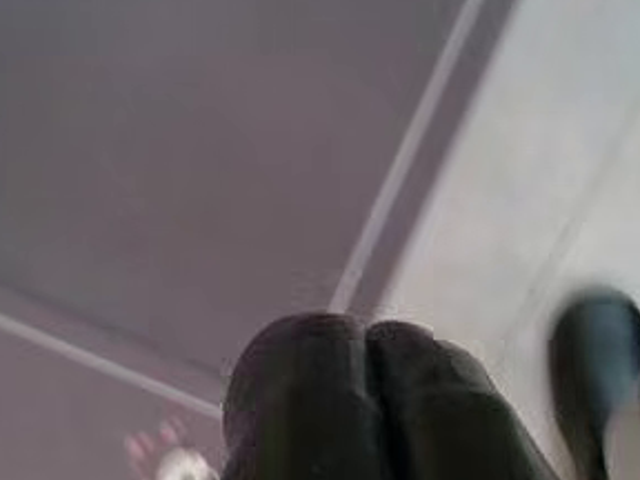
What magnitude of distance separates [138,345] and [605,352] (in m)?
0.314

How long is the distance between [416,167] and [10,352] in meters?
0.311

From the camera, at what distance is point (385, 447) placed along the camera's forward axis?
69mm

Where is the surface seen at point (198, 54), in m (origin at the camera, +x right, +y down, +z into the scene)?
(-0.083, -0.126, 0.625)

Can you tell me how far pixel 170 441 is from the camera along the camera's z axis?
24.22 inches

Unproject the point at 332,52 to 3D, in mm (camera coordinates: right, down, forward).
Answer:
(8, -125, 616)

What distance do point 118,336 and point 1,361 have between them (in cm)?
8.8

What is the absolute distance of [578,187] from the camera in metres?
0.605

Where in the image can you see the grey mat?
(138, 83)

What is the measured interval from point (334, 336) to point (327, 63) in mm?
545

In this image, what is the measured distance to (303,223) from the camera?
61.6cm

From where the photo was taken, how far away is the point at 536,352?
0.608m

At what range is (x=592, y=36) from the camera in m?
0.604

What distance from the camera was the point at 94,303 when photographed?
2.050 feet

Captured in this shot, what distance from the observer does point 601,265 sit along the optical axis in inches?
23.77
